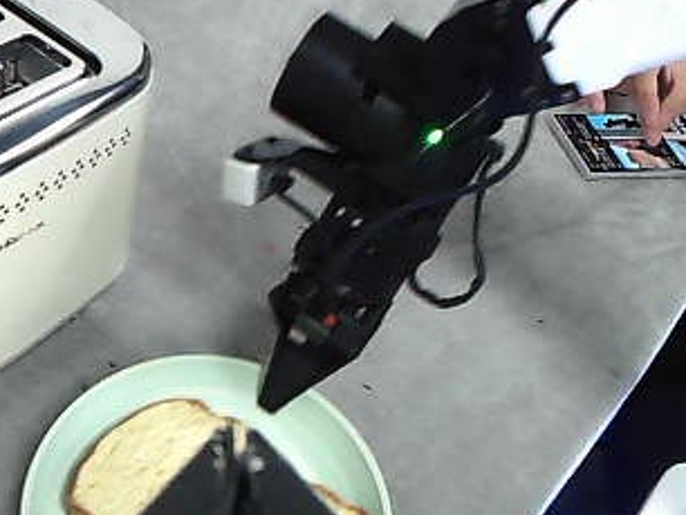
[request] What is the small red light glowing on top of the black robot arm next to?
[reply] The glowing light is green, beside a thin black cable.
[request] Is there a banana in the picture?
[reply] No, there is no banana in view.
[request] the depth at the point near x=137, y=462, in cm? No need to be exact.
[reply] I'd say 55 cm.
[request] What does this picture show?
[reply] A black robot arm reaches over a grey surface toward a pale green plate with bread on it, with a cream toaster on the left and a person's hand touching a flat item with pictures at the upper right.
